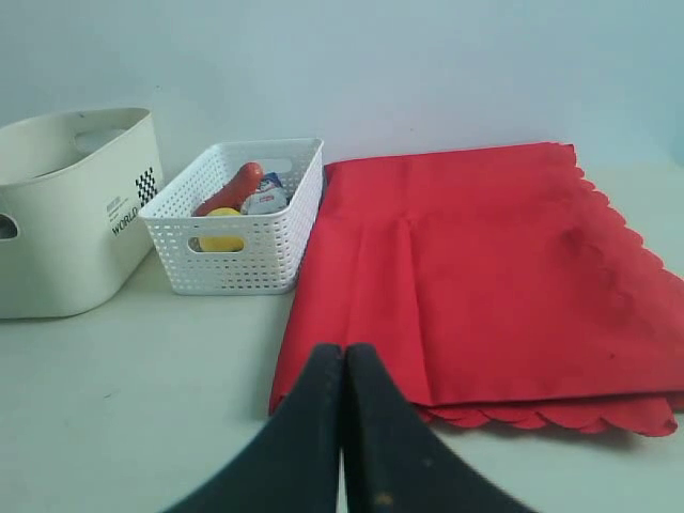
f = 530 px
**Question:** How far off is the red cloth seen at (481, 268) from whoever took this picture? Use a full sentence.
**Answer:** Seen from the camera, the red cloth seen at (481, 268) lies at a depth of 483 millimetres.

**Question:** Camera distance of the spot at pixel (202, 198)? Use a full sentence.
**Answer:** Seen from the camera, the spot at pixel (202, 198) lies at a depth of 613 millimetres.

**Question:** Q: distance between the red cloth seen at (481, 268) and the spot at pixel (115, 146)? Use a full sentence.
**Answer:** The red cloth seen at (481, 268) and the spot at pixel (115, 146) are 371 millimetres apart.

**Question:** Which is nearest the camera out of the small carton seen at (268, 197) and the spot at pixel (32, 288)? Use a full sentence.
**Answer:** For the small carton seen at (268, 197) versus the spot at pixel (32, 288), closer to the camera is the spot at pixel (32, 288).

**Question:** From the viewpoint of this shot, is the white lattice basket seen at (241, 258) under 200 millimetres away? (yes/no)
**Answer:** no

